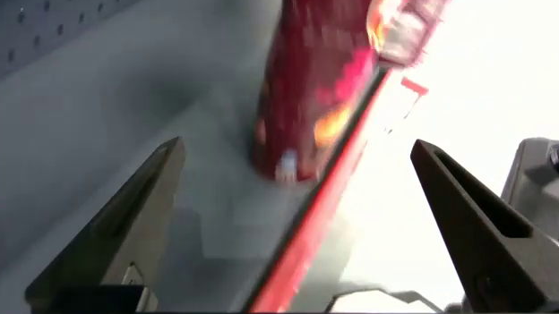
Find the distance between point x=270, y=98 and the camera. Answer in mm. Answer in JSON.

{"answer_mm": 191}

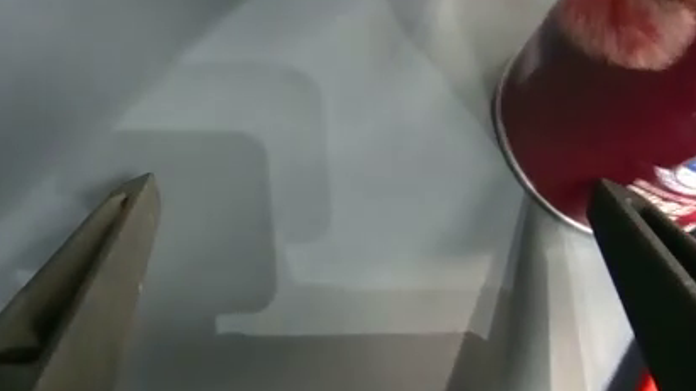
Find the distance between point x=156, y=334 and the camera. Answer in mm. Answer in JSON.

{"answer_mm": 121}

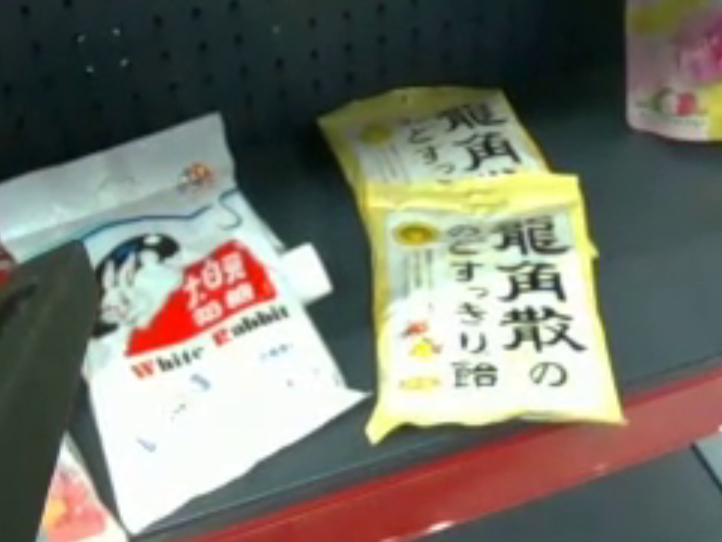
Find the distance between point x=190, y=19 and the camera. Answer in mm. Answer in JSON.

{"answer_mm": 621}

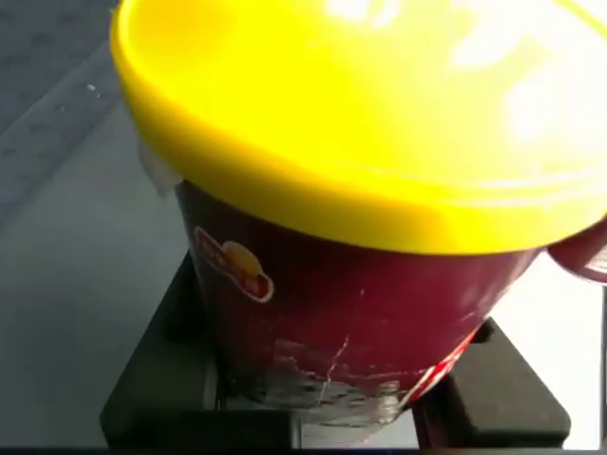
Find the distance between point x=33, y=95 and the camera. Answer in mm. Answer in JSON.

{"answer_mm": 253}

